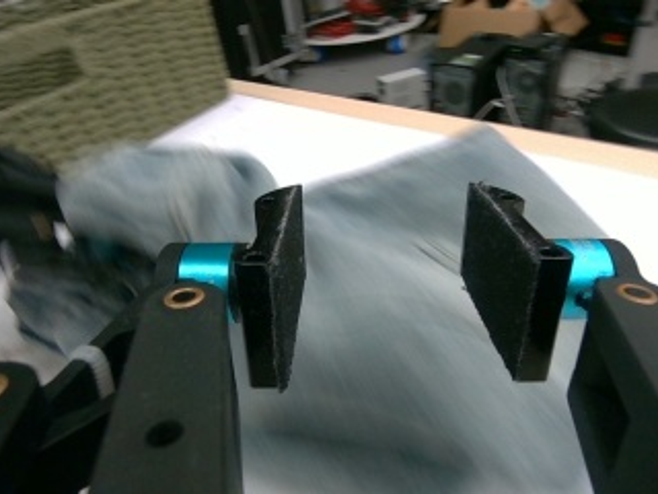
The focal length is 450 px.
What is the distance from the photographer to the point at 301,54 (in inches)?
103.83

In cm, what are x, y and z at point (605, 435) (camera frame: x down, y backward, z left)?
(3.1, -7.0, -4.5)

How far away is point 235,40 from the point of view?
7.310ft

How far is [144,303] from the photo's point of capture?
76 mm

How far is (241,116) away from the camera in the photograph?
473mm

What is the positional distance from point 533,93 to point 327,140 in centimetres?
138.1

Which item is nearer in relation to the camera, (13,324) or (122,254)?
(122,254)

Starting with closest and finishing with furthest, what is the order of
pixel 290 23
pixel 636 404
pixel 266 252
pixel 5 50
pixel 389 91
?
pixel 636 404 < pixel 266 252 < pixel 5 50 < pixel 389 91 < pixel 290 23

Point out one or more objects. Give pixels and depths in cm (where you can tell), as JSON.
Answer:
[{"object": "basket", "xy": [99, 71], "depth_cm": 39.0}, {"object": "cloth", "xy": [397, 410]}]

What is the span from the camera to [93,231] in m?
0.18

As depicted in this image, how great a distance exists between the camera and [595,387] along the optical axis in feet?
0.25

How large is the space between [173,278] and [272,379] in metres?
0.03

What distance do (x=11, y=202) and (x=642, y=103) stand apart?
107.9 centimetres

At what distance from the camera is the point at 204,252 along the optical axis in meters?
0.09

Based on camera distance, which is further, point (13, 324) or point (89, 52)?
point (89, 52)

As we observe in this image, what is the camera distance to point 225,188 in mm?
189

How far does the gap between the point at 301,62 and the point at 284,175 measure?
2.59m

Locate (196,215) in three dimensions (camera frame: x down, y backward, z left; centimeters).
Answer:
(-1.3, -18.2, 5.3)
